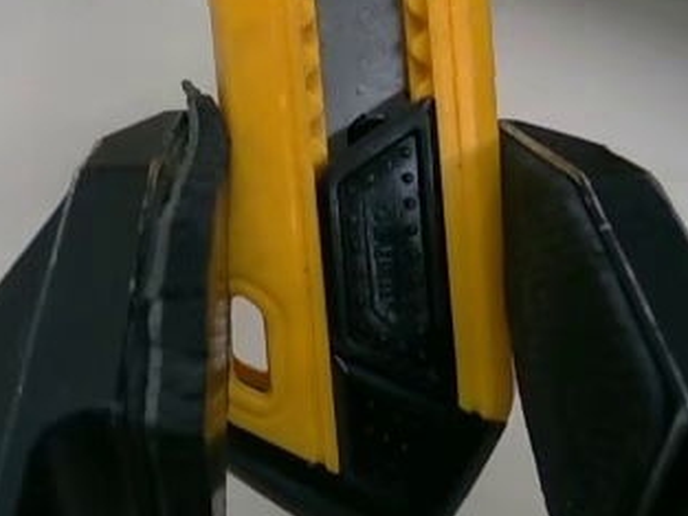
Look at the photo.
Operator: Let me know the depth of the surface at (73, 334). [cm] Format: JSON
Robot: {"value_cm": 6.1}
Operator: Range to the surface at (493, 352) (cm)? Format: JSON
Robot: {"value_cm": 9.3}
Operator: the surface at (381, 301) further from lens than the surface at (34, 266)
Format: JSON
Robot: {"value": true}
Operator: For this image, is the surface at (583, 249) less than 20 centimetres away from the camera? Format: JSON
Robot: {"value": true}
